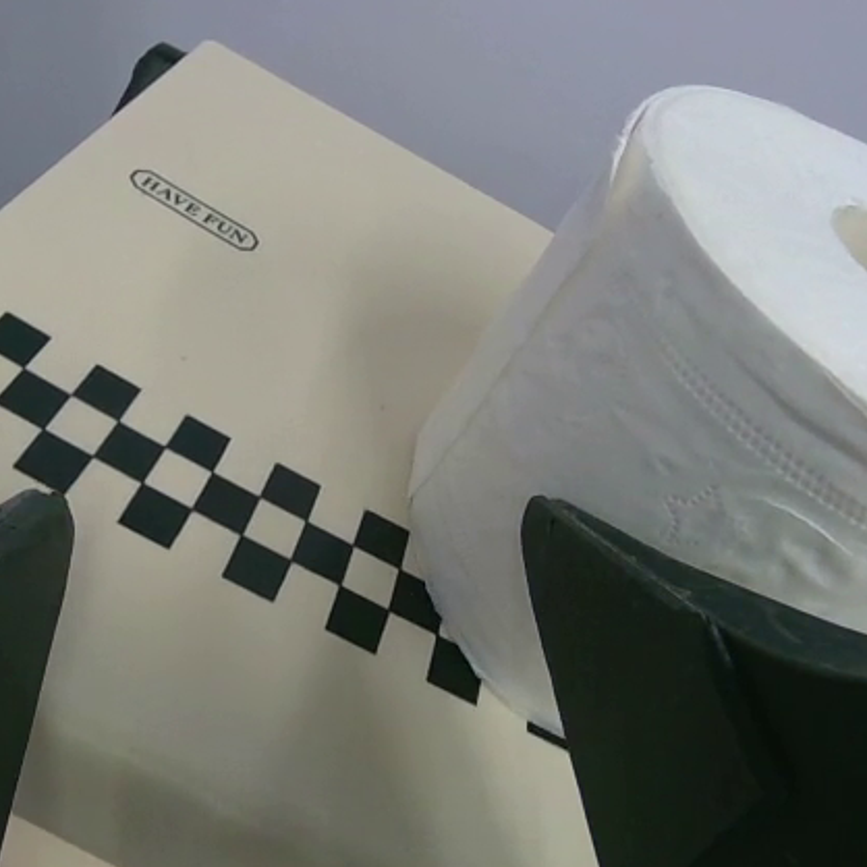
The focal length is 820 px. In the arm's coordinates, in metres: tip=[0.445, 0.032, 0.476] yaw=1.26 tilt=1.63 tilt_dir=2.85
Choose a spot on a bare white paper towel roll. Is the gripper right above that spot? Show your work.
Bare white paper towel roll: pixel (729, 366)
Where the gripper would land: (245, 596)
Offset right in the image ≈ 0.042 m
Offset up in the image ≈ -0.006 m, after correcting for the viewing angle (in raw pixels, the point is above the landing spot)
Image right, in the arm's axes = (cos(yaw), sin(yaw)) = (cos(1.26), sin(1.26)) = (0.306, 0.952)
Image up, in the arm's axes = (-sin(yaw), cos(yaw)) = (-0.952, 0.306)
Move = offset right × image right + offset up × image up = 0.042 × (0.306, 0.952) + (-0.006) × (-0.952, 0.306) = (0.019, 0.038) m
New position = tip + move = (0.445, 0.032) + (0.019, 0.038) = (0.464, 0.070) m
Length of the move = √(0.019² + 0.038²) = 0.042 m
Lined up (within 0.02 m)? 0.042 ≥ 0.02, so no
